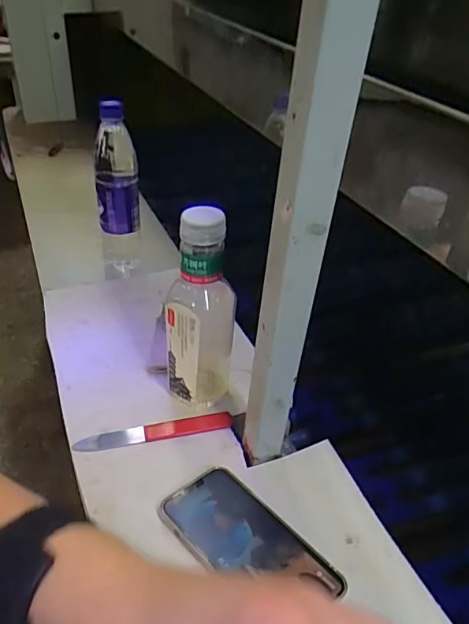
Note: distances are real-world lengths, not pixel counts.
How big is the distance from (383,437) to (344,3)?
46.5 cm

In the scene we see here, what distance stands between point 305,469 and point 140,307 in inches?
13.96

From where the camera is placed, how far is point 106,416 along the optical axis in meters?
0.525

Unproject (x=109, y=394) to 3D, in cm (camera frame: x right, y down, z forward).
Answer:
(-14.5, 9.8, 56.5)

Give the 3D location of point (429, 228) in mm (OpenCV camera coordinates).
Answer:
(192, -74, 559)

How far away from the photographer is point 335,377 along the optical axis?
725mm

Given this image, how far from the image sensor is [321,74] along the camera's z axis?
1.049 feet

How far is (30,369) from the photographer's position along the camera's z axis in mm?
1650

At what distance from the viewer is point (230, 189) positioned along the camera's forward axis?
1.172 m

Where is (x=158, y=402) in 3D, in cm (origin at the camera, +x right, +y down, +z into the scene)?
(-8.6, 10.4, 55.2)

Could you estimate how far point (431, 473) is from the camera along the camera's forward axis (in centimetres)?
58.4

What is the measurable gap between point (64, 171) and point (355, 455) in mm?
980

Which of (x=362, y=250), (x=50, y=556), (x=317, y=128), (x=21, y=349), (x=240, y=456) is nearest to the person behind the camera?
(x=50, y=556)

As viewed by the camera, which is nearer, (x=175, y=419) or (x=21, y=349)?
(x=175, y=419)

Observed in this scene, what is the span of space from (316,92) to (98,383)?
387mm

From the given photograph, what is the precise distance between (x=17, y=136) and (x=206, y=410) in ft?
3.619

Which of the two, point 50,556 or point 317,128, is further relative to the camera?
point 317,128

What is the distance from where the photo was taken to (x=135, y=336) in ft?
2.138

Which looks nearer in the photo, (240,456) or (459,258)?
(459,258)

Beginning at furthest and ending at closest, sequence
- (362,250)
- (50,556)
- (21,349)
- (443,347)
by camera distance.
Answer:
(21,349) → (362,250) → (443,347) → (50,556)

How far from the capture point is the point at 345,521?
16.91 inches

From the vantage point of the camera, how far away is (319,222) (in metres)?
0.366

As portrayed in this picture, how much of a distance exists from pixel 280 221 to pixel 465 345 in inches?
18.78
